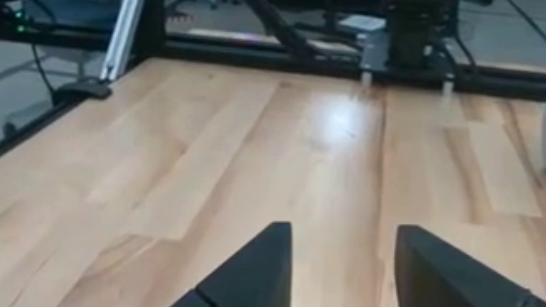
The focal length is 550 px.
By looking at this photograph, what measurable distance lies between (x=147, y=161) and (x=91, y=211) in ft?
0.295

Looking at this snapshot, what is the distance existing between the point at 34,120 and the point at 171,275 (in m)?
0.295

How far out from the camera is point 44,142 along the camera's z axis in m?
0.528

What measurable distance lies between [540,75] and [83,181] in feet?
2.020

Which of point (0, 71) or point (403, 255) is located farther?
point (0, 71)

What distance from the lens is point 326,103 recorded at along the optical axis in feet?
2.149

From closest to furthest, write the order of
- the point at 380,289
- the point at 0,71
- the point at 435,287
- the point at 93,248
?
the point at 435,287
the point at 380,289
the point at 93,248
the point at 0,71

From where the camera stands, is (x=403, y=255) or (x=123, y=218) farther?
(x=123, y=218)

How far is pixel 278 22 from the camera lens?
2.405ft

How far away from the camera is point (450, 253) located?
3.50 inches

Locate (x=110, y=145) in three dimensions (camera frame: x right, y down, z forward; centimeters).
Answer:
(-15.2, -0.7, 52.7)

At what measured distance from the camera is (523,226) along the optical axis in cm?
42.6

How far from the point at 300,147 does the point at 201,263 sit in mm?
200

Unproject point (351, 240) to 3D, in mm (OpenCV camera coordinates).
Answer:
(59, 64, 404)

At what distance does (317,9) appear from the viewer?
110.5 centimetres

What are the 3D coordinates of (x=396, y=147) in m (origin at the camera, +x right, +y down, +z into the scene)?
(0.126, -0.006, 0.550)

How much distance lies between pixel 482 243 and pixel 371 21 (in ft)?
2.476

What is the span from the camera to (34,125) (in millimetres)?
558

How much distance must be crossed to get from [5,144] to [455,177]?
0.418 metres

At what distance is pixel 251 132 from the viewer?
569 millimetres

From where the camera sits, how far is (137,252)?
0.382 meters

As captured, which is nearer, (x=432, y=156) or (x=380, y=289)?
(x=380, y=289)

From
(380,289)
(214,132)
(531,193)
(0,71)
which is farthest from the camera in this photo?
(0,71)
